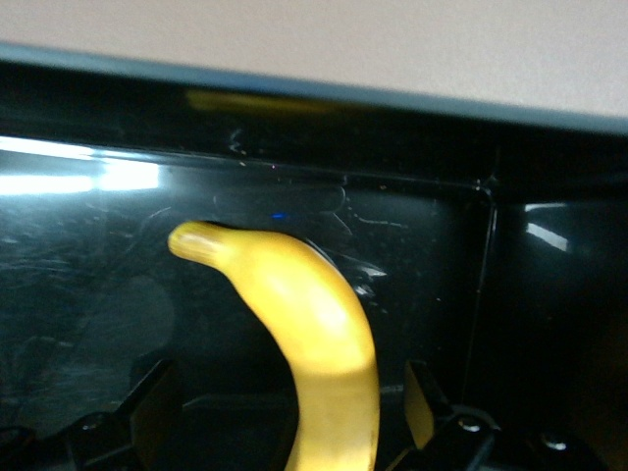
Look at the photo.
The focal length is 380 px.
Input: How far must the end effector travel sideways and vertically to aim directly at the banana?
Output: Right: 0.6 centimetres, then up: 4.0 centimetres
